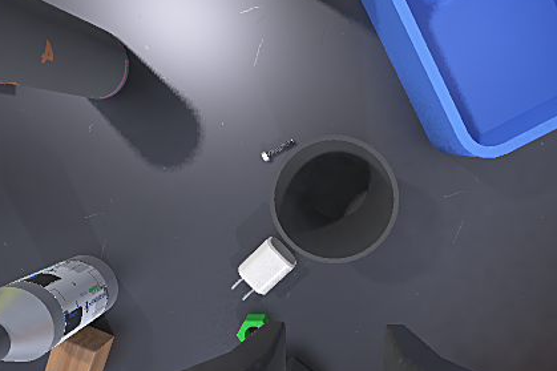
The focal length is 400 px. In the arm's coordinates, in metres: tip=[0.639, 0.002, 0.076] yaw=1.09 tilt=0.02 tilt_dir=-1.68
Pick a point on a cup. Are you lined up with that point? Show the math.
Cup: pixel (334, 198)
Where the gripper would land: (340, 237)
Error right in the image ≈ -0.006 m
Error up in the image ≈ 0.022 m
Image right, in the arm's axes = (cos(yaw), sin(yaw)) = (cos(1.09), sin(1.09)) = (0.462, 0.887)
Image up, in the arm's axes = (-sin(yaw), cos(yaw)) = (-0.887, 0.462)
Move = error right × image right + error up × image up = -0.006 × (0.462, 0.887) + 0.022 × (-0.887, 0.462) = (-0.022, 0.005) m
Target = tip + move = (0.639, 0.002) + (-0.022, 0.005) = (0.617, 0.007) m
Length of the move = √((-0.022)² + 0.005²) = 0.023 m
Lined up (within 0.02 m)? 0.023 ≥ 0.02, so no
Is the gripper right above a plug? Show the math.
Plug: pixel (266, 266)
Where the gripper would land: (340, 237)
Error right in the image ≈ -0.057 m
Error up in the image ≈ -0.030 m
Image right, in the arm's axes = (cos(yaw), sin(yaw)) = (cos(1.09), sin(1.09)) = (0.462, 0.887)
Image up, in the arm's axes = (-sin(yaw), cos(yaw)) = (-0.887, 0.462)
Move = error right × image right + error up × image up = -0.057 × (0.462, 0.887) + (-0.030) × (-0.887, 0.462) = (0.000, -0.064) m
Target = tip + move = (0.639, 0.002) + (0.000, -0.064) = (0.639, -0.062) m
Length of the move = √(0.000² + (-0.064)²) = 0.064 m
Lined up (within 0.02 m)? 0.064 ≥ 0.02, so no
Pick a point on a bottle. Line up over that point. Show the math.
Bottle: pixel (33, 314)
Where the gripper would land: (340, 237)
Error right in the image ≈ -0.201 m
Error up in the image ≈ -0.049 m
Image right, in the arm's axes = (cos(yaw), sin(yaw)) = (cos(1.09), sin(1.09)) = (0.462, 0.887)
Image up, in the arm's axes = (-sin(yaw), cos(yaw)) = (-0.887, 0.462)
Move = error right × image right + error up × image up = -0.201 × (0.462, 0.887) + (-0.049) × (-0.887, 0.462) = (-0.049, -0.201) m
Target = tip + move = (0.639, 0.002) + (-0.049, -0.201) = (0.590, -0.199) m
Length of the move = √((-0.049)² + (-0.201)²) = 0.207 m
Lined up before moving (within 0.02 m)? 0.207 ≥ 0.02, so no
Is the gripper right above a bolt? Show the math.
Bolt: pixel (269, 154)
Where the gripper would land: (340, 237)
Error right in the image ≈ -0.057 m
Error up in the image ≈ 0.056 m
Image right, in the arm's axes = (cos(yaw), sin(yaw)) = (cos(1.09), sin(1.09)) = (0.462, 0.887)
Image up, in the arm's axes = (-sin(yaw), cos(yaw)) = (-0.887, 0.462)
Move = error right × image right + error up × image up = -0.057 × (0.462, 0.887) + 0.056 × (-0.887, 0.462) = (-0.076, -0.025) m
Target = tip + move = (0.639, 0.002) + (-0.076, -0.025) = (0.563, -0.023) m
Length of the move = √((-0.076)² + (-0.025)²) = 0.080 m
Lined up (within 0.02 m)? 0.080 ≥ 0.02, so no
